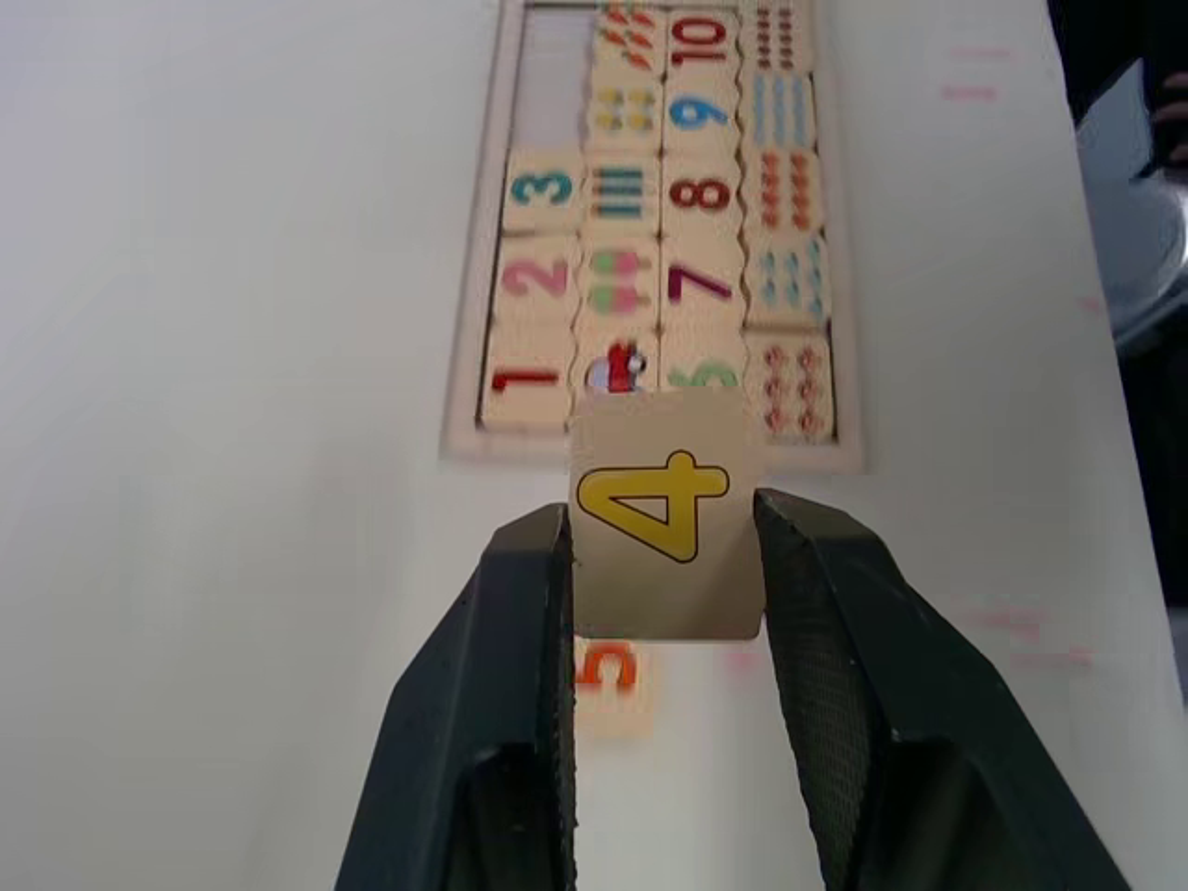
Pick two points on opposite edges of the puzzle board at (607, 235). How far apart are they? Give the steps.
Real size ≈ 13.0 cm
Edges: (470, 235), (845, 235)
Size in the image = 845 - 470 = 375 px
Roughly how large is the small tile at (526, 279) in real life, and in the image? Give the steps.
Real size ≈ 2.7 cm
Edges: (496, 278), (576, 281)
Size in the image = sqrt((576 - 496)^2 + (281 - 278)^2) = 80 px
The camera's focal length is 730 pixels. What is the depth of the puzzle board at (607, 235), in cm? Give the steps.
Distance = focal length * real size / size in the image = 730 * 13.0 / 375 = 25.3 cm
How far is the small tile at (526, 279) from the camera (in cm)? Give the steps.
Distance = focal length * real size / size in the image = 730 * 2.7 / 80 = 24.6 cm
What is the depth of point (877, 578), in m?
0.07
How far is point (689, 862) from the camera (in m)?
0.19
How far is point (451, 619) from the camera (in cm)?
7.4
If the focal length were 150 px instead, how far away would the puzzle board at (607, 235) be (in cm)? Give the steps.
Distance = focal length * real size / size in the image = 150 * 13.0 / 375 = 5.2 cm
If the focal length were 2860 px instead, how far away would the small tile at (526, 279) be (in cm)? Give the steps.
Distance = focal length * real size / size in the image = 2860 * 2.7 / 80 = 96.5 cm
